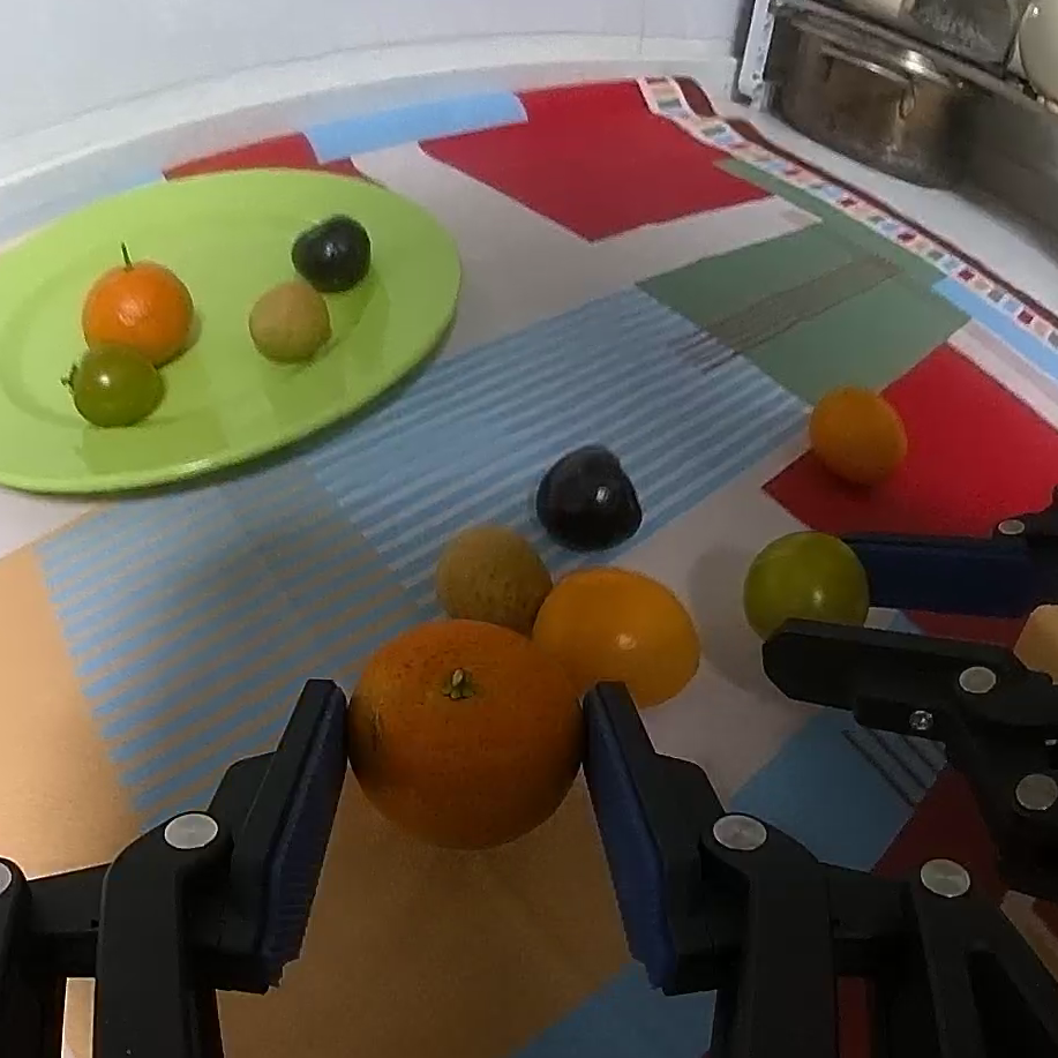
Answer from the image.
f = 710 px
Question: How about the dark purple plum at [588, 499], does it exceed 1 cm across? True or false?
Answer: true

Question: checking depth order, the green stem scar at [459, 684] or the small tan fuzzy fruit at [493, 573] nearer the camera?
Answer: green stem scar

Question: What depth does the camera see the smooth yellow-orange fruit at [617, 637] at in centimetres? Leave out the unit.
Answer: 14

